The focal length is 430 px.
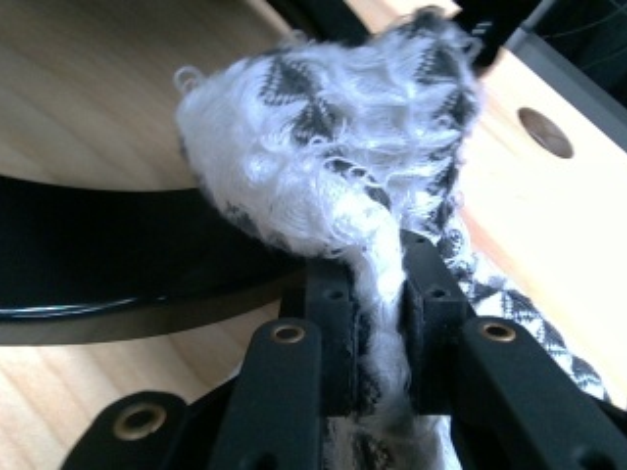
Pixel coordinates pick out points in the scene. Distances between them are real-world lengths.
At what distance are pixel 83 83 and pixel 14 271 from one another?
8.1 cm

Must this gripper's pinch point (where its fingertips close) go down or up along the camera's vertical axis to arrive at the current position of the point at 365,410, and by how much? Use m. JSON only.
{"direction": "down", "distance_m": 0.026}

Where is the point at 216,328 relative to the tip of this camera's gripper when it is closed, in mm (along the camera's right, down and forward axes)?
(-39, 18, 2)

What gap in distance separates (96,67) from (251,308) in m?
0.12

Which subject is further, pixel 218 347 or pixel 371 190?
pixel 218 347

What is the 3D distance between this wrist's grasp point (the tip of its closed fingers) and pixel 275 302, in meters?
0.03

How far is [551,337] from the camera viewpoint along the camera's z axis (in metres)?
0.09

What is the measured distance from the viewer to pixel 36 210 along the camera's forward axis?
113mm

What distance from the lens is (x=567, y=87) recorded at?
138.7 cm

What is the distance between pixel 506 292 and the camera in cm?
10.2

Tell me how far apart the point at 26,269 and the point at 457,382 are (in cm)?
10.0

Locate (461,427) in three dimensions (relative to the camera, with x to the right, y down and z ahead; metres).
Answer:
(0.025, 0.033, 0.071)

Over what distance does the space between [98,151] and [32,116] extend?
2.3cm

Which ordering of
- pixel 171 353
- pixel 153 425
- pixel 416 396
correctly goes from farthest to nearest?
pixel 171 353
pixel 416 396
pixel 153 425

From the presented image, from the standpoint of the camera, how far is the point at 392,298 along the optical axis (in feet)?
0.27

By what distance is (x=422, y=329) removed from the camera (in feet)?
0.25

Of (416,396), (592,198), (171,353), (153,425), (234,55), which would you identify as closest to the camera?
(153,425)

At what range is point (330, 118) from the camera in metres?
0.09

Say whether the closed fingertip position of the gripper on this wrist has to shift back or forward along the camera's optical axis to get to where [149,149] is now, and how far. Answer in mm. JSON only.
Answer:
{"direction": "forward", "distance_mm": 36}

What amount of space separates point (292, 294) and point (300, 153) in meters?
0.03

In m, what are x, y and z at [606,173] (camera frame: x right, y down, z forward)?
(0.210, -0.044, 0.294)

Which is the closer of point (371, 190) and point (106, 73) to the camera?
point (371, 190)

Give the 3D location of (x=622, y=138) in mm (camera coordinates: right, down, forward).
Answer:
(1019, -321, 1350)

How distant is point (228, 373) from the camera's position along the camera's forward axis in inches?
4.57

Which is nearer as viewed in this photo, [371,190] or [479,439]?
[479,439]

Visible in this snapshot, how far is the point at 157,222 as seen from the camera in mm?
101

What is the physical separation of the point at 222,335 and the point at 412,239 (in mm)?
60
